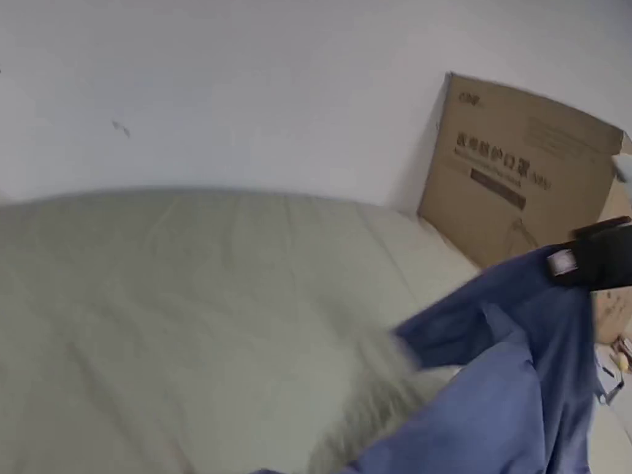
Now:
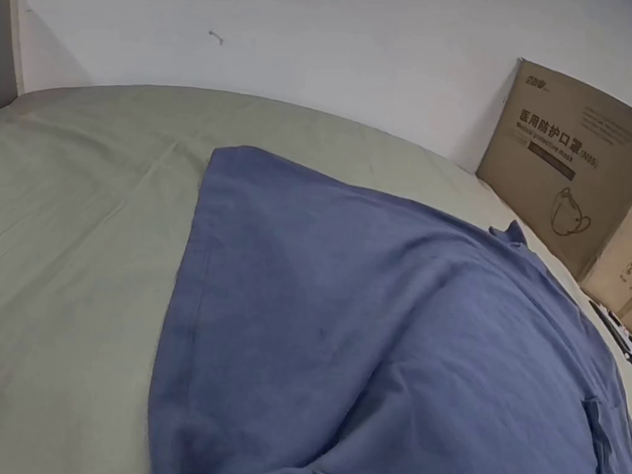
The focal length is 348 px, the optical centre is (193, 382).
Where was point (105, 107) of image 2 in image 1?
[9, 254]
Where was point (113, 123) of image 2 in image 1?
[11, 293]
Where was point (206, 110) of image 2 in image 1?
[113, 239]
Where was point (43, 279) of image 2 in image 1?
out of view
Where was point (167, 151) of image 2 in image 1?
[57, 352]
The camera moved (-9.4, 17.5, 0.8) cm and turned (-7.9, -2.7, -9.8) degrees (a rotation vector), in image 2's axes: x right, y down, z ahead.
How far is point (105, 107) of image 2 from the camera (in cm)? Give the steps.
Same point in image 1: (9, 254)
Lens distortion: too large to triangulate
Estimated depth ~ 53.9 cm
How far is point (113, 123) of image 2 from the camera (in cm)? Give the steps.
Same point in image 1: (11, 293)
Lens distortion: too large to triangulate
Estimated depth ~ 45.5 cm
